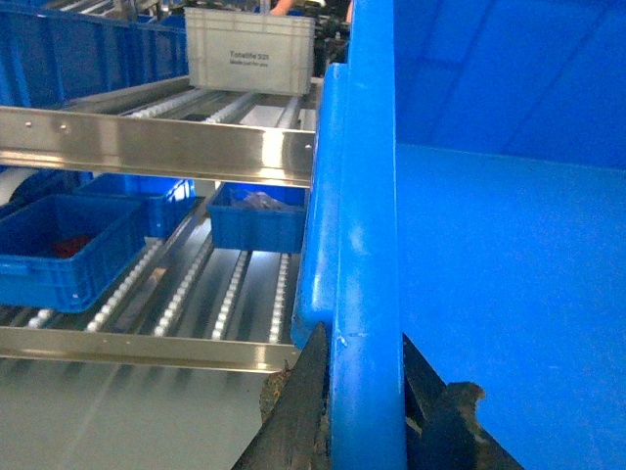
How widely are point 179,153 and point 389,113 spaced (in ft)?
2.05

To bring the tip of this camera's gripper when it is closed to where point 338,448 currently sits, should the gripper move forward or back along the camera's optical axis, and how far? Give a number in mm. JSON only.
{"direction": "back", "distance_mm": 29}

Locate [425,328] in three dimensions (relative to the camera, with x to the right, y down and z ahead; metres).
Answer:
(0.063, 0.053, 0.246)

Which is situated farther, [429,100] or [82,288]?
[82,288]

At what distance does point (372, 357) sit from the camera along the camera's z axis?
0.08 meters

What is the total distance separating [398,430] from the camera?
0.253 ft

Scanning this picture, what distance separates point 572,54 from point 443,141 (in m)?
0.10

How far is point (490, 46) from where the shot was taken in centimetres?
22.8

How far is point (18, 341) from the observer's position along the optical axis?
1.05m

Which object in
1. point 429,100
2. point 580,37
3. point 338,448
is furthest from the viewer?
point 429,100

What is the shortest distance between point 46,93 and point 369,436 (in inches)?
33.12

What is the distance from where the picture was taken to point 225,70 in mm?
1264

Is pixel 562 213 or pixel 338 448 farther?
pixel 562 213

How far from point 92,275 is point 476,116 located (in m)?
1.20

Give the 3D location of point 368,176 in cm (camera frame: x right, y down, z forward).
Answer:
(1.2, -1.7, 10.4)

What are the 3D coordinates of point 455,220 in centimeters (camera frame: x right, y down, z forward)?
(9.4, -1.6, 28.3)

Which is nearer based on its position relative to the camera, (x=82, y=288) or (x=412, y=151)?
(x=412, y=151)

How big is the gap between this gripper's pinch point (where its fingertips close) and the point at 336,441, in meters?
0.03

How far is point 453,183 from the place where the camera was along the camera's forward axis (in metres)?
0.29

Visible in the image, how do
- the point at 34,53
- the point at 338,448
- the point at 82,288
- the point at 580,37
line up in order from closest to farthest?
1. the point at 338,448
2. the point at 580,37
3. the point at 34,53
4. the point at 82,288

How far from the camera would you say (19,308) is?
3.952ft

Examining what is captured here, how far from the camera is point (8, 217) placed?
1.27 metres

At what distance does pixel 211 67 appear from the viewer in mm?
1262

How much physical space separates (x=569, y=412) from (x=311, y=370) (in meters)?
0.22

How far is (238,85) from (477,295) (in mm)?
1218

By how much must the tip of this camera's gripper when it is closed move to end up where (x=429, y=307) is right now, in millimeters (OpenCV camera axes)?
(59, 19, 152)

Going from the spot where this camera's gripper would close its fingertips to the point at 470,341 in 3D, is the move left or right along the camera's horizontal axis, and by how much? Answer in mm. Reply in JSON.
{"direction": "right", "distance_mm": 83}
